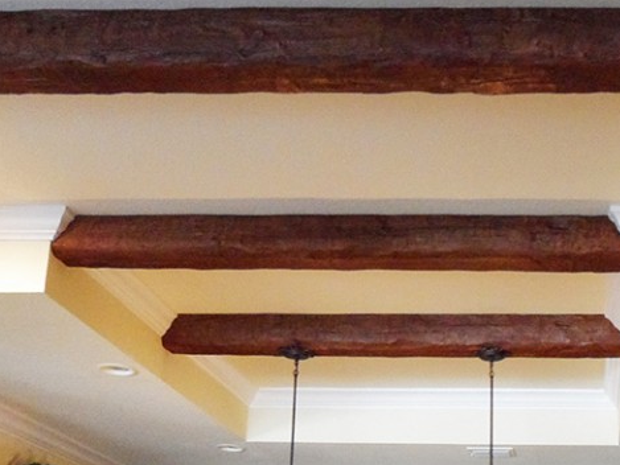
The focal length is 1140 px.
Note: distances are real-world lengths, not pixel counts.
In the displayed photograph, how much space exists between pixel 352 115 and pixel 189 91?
580mm

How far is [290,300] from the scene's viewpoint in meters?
5.04

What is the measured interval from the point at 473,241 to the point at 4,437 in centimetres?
295

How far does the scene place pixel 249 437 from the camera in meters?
6.28

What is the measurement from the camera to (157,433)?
620 centimetres

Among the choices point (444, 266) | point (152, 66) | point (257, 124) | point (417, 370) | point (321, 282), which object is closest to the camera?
point (152, 66)

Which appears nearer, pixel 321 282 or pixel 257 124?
pixel 257 124

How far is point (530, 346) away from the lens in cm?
495

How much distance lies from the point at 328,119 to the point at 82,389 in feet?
8.26

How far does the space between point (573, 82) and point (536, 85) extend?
0.09 meters

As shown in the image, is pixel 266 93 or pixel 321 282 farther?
pixel 321 282

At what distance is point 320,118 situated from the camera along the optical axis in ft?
10.8

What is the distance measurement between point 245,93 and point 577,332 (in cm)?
244

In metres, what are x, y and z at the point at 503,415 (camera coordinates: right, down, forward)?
(1.05, 0.99, 6.11)

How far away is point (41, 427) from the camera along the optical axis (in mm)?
5995

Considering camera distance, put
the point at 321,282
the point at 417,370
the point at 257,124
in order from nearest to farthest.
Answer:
the point at 257,124 → the point at 321,282 → the point at 417,370

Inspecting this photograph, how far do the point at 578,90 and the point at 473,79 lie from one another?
10.3 inches

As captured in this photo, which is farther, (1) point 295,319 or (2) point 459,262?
(1) point 295,319

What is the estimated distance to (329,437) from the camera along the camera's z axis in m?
6.19

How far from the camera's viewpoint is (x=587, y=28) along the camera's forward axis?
2703 millimetres

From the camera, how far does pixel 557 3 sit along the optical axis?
8.96 feet

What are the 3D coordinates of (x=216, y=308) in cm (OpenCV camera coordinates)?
(-43, 35, 519)

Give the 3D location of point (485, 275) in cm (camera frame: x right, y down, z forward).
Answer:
(71, 17, 457)
